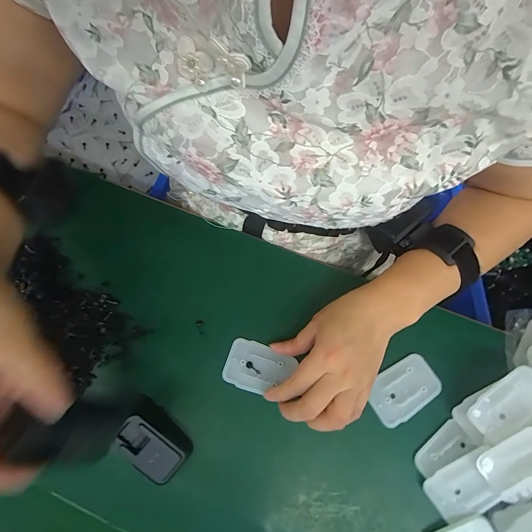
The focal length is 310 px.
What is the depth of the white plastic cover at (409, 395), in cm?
30.1
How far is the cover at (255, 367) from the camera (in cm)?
30.8
